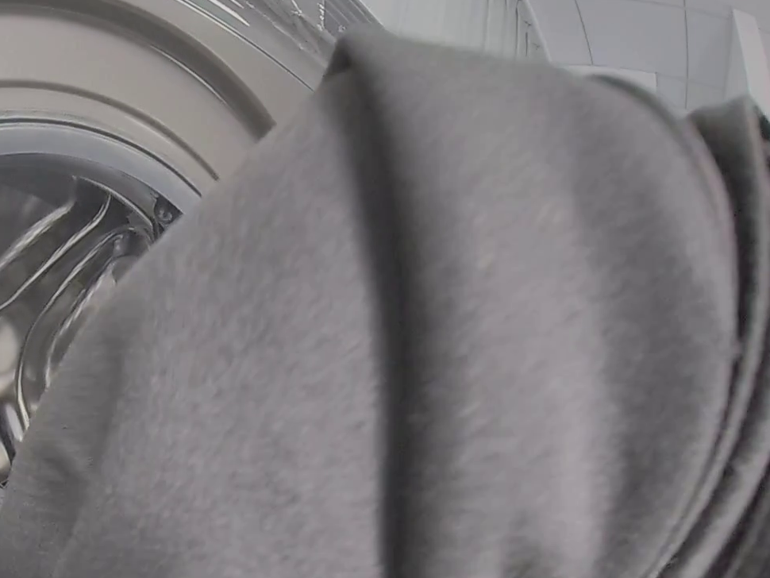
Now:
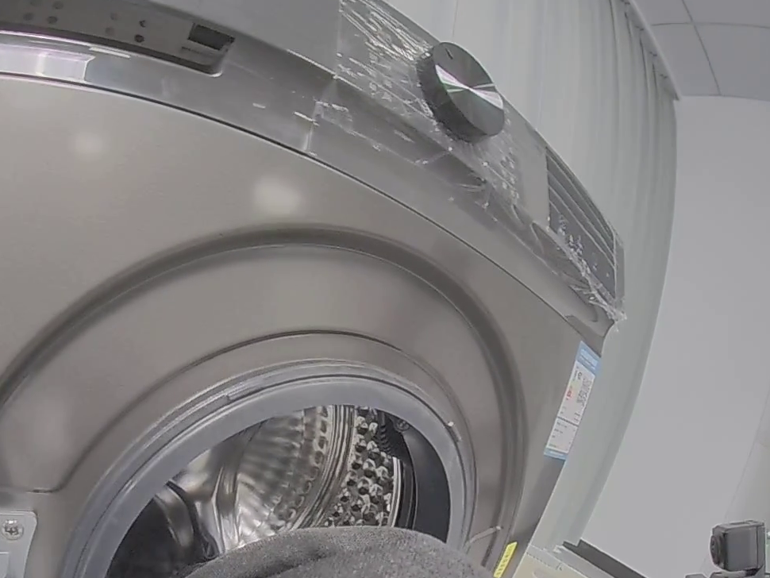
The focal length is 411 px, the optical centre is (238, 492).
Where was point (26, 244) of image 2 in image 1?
out of view
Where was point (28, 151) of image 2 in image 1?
out of view
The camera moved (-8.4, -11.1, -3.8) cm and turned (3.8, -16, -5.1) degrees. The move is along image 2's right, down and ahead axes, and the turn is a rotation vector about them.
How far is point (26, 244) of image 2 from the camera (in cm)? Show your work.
In image 1: out of view, so can't triangulate
Depth by eye: about 13.2 cm
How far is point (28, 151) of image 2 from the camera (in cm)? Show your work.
In image 1: out of view, so can't triangulate
Depth by eye: about 11.6 cm
